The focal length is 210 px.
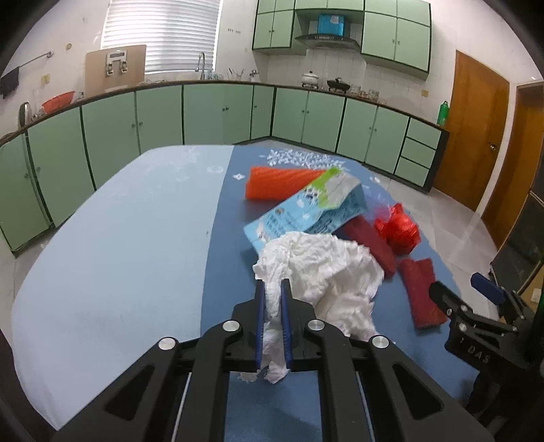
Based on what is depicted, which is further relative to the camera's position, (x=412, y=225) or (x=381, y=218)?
(x=381, y=218)

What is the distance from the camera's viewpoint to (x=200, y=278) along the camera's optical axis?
0.599 ft

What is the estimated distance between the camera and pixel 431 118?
5.576 ft

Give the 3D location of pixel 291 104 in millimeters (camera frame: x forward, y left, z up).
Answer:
(2229, -238, 1565)

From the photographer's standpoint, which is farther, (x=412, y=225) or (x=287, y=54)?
(x=287, y=54)

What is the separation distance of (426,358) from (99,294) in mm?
320

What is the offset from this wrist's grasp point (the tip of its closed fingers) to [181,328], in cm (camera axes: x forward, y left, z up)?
(1.1, 7.2, -4.3)

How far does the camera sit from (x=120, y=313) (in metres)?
0.138

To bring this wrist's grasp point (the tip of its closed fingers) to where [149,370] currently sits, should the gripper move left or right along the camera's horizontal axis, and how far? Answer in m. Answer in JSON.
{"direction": "left", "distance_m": 0.040}

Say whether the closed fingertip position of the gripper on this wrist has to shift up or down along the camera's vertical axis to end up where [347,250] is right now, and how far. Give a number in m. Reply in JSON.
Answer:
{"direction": "up", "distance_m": 0.021}

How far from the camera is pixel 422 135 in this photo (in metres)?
1.544

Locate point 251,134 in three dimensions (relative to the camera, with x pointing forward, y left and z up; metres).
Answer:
(2.298, 0.246, 1.166)

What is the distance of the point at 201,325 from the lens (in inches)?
5.77

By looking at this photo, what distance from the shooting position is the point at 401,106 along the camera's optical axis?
6.127 feet

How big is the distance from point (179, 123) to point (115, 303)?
1.779 meters

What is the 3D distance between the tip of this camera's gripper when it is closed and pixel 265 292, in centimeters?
2.2

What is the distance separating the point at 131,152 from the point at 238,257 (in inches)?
62.82

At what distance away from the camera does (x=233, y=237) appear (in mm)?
231

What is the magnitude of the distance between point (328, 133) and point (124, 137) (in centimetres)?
207.4

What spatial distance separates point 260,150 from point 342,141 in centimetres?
201.0

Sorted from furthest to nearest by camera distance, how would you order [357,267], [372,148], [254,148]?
1. [372,148]
2. [254,148]
3. [357,267]

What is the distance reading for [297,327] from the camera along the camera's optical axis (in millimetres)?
77

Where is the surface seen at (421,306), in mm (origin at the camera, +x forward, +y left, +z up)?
(162, -153, -77)

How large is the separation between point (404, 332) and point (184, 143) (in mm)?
1952

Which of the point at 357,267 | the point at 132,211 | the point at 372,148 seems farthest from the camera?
the point at 372,148

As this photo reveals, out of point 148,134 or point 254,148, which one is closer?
point 254,148

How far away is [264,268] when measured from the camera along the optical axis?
0.125 metres
